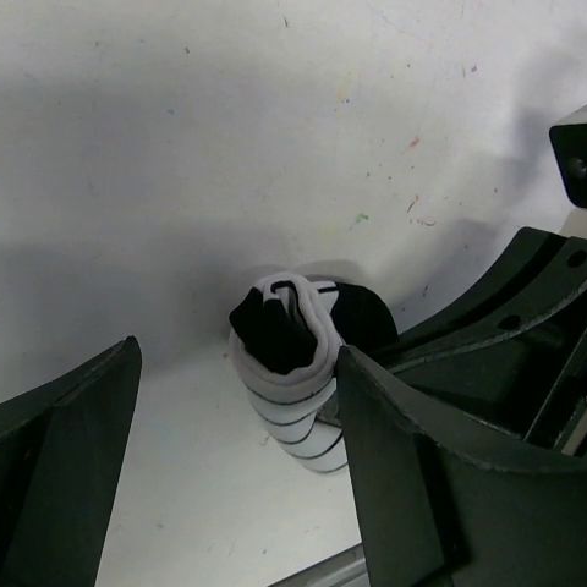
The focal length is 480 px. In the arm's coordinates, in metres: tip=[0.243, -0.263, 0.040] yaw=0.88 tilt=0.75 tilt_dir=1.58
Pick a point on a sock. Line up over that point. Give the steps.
Sock: at (289, 373)
Going straight down, the gripper lands at: (191, 317)
Gap right in the image ≈ 0.017 m
Gap up in the image ≈ -0.012 m
Image right, in the arm's axes = (cos(yaw), sin(yaw)) = (cos(0.88), sin(0.88)) = (0.637, 0.771)
Image up, in the arm's axes = (-sin(yaw), cos(yaw)) = (-0.771, 0.637)
Move = gap right × image right + gap up × image up = 0.017 × (0.637, 0.771) + (-0.012) × (-0.771, 0.637) = (0.020, 0.005) m
Target = tip + move = (0.243, -0.263) + (0.020, 0.005) = (0.263, -0.258) m
Length of the move = √(0.020² + 0.005²) = 0.021 m
Lined up before the move (within 0.02 m)? 0.021 ≥ 0.02, so no
